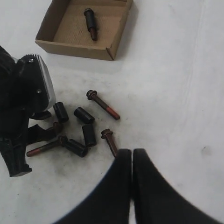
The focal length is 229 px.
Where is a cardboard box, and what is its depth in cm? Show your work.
Location: (73, 50)
Edges: (42, 21), (123, 30)
Apparent span = √((123 − 42)² + (30 − 21)²) = 81 px
Actual span ≈ 16.5 cm
Depth = focal length × actual span ÷ apparent span = 229 × 16.5 ÷ 81 = 46.6 cm
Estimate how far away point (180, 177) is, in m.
0.33
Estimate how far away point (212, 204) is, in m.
0.31
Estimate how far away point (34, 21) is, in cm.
51.8
